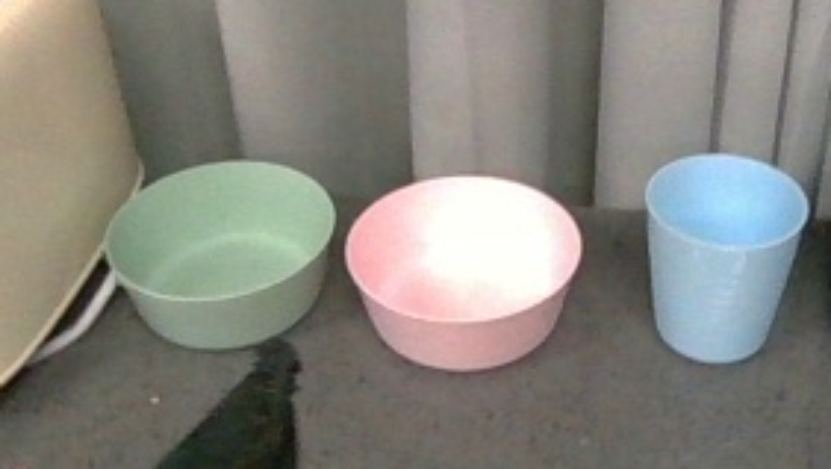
the pink bowl at <464, 263> grip opening (centimetres): 11.0
the pink bowl at <464, 263> distance from viewpoint (centimetres): 62.0
